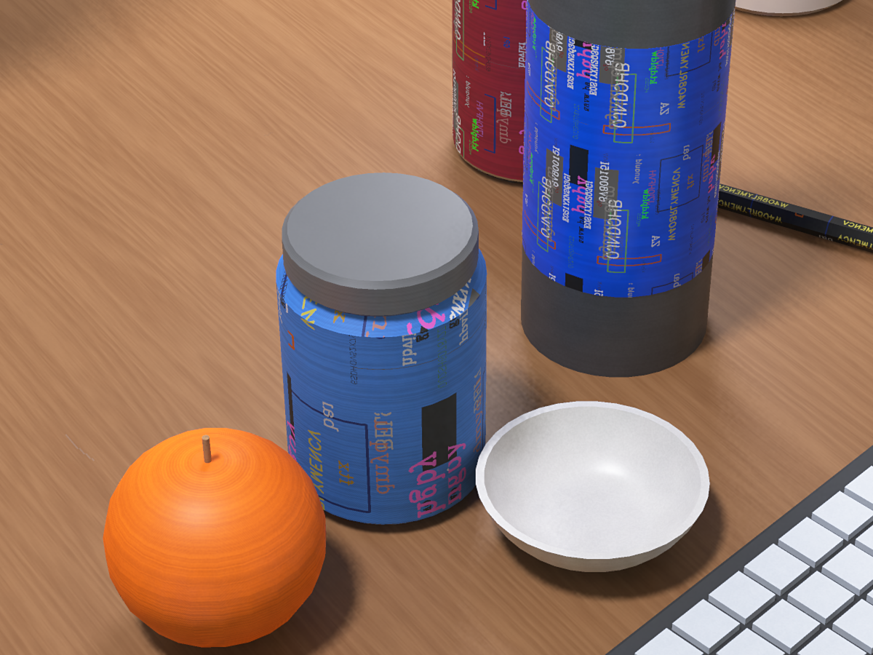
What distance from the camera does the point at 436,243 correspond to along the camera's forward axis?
729 mm

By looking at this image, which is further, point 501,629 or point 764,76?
point 764,76

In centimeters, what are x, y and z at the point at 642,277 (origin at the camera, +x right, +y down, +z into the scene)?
(7.8, -1.9, 81.8)

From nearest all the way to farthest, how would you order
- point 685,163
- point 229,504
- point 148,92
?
point 229,504
point 685,163
point 148,92

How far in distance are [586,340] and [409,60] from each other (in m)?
0.249

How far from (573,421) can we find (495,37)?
19.4 centimetres

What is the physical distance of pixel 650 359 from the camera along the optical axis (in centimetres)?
84.5

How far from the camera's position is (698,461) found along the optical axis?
2.532 feet

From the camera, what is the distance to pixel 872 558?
0.743 m

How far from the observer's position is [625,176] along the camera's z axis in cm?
78.8

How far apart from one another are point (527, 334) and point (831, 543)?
171 millimetres

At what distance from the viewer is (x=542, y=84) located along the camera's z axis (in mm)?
785

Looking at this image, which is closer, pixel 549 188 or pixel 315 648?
pixel 315 648

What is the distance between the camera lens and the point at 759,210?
0.924 m

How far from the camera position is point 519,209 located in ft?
3.078

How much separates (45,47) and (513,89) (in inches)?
10.30

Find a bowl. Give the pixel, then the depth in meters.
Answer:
(592,485), 0.793 meters

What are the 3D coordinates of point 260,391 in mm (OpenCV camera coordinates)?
(-69, 25, 843)
